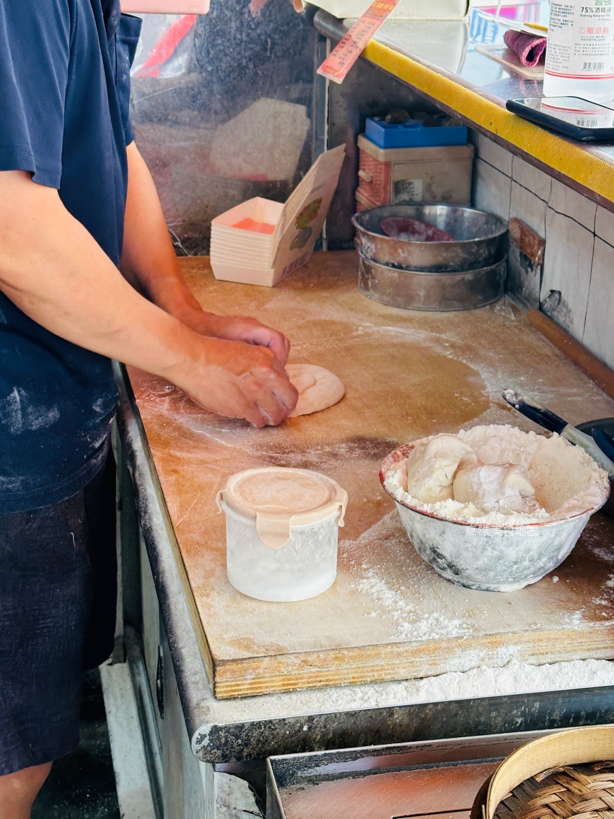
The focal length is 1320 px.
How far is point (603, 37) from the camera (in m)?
1.317
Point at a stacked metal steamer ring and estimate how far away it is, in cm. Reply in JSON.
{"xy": [432, 259], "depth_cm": 192.0}
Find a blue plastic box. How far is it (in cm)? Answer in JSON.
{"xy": [413, 134], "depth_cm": 211.4}
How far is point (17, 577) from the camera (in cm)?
157.6
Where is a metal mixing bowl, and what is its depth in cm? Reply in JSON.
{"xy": [432, 254], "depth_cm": 191.2}
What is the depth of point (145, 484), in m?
1.563
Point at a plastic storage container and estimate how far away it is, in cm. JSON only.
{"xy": [282, 532], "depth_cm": 128.0}
